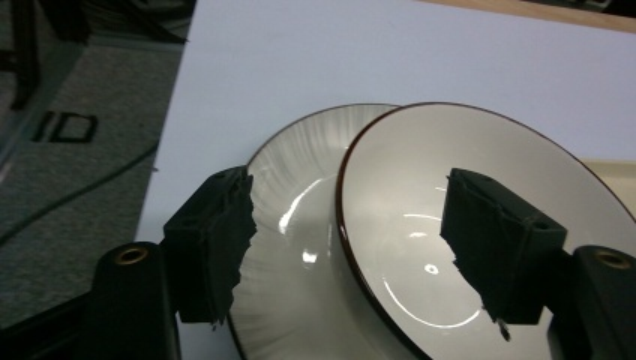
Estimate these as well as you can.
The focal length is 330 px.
### What's the distance to the plate at pixel [293, 173] from the camera position?
Somewhere near 17.8 cm.

### Estimate the distance between the camera and pixel [314, 264].
16.2 cm, roughly.

### Camera-to-pixel [153, 89] range?
About 110.4 cm from the camera.

### camera to pixel [402, 24] distance pls
It's 32.7 cm away.

### What is the depth value of pixel [273, 53]?
26.3 cm.

